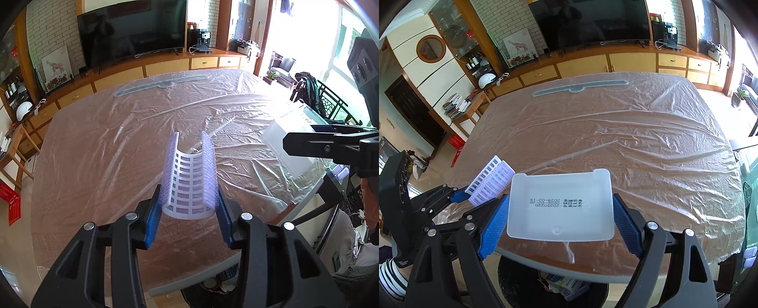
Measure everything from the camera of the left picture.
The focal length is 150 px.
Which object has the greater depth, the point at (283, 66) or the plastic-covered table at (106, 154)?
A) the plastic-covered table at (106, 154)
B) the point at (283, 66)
B
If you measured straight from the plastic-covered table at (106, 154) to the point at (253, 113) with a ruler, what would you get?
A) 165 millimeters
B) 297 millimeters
B
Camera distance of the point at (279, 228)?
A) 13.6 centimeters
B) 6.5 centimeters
B
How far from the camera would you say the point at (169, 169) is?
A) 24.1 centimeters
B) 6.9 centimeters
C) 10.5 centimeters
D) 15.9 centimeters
C
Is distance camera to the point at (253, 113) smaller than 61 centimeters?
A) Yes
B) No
A
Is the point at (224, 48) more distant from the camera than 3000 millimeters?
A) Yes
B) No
B
